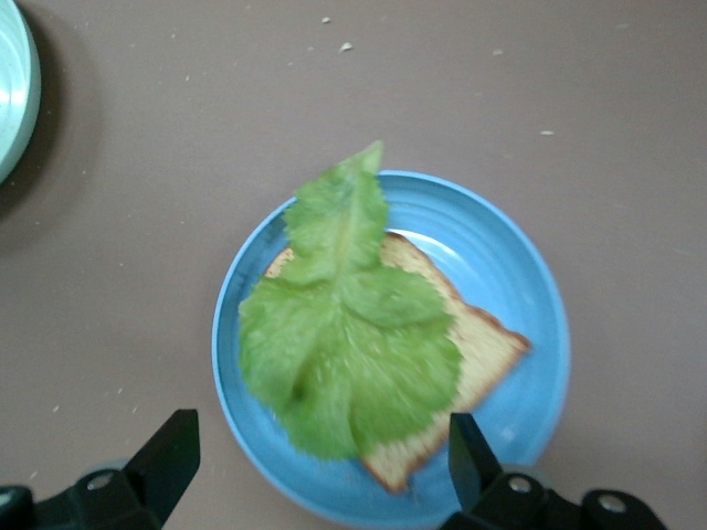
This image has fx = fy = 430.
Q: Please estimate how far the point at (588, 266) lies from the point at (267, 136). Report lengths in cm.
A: 22.1 centimetres.
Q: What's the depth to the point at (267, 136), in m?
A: 0.290 metres.
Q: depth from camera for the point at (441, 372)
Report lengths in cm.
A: 23.5 centimetres.
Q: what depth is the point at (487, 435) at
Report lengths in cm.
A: 23.9 centimetres.
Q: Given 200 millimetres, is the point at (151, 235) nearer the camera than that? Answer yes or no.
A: No.
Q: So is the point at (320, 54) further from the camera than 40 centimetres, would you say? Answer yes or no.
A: No.
